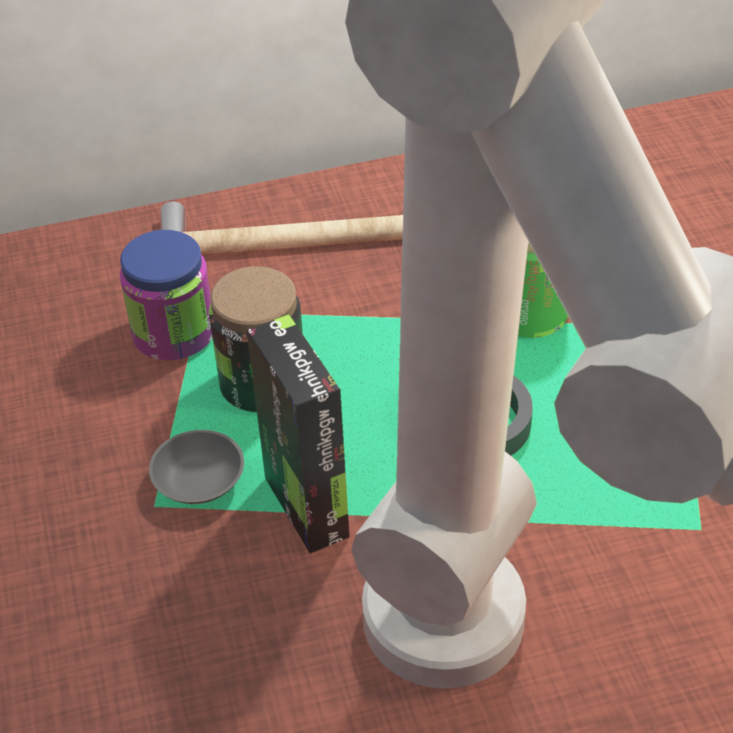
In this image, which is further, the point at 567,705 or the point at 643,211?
the point at 567,705

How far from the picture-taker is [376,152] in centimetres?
185.1

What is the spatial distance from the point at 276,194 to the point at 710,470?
34.36 inches

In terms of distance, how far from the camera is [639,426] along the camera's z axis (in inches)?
29.95

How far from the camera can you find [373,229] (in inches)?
57.68

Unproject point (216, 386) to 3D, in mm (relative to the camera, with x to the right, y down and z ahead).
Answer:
(-142, 19, 1343)

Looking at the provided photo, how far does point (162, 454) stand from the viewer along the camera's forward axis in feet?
4.14

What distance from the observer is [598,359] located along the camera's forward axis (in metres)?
0.75

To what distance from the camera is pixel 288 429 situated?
111.8cm

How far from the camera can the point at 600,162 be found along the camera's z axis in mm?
726

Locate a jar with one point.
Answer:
(166, 294)

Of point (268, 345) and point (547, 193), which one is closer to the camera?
point (547, 193)

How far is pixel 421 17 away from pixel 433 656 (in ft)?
1.83

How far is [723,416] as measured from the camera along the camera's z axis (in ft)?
2.42

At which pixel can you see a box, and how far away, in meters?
[300, 432], 1.092 meters

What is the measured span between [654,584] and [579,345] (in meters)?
0.28

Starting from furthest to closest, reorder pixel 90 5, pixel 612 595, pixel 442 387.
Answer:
pixel 90 5 > pixel 612 595 > pixel 442 387

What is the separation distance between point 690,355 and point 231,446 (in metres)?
0.60

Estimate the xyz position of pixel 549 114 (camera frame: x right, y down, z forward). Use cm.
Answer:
(9.2, -12.7, 71.5)
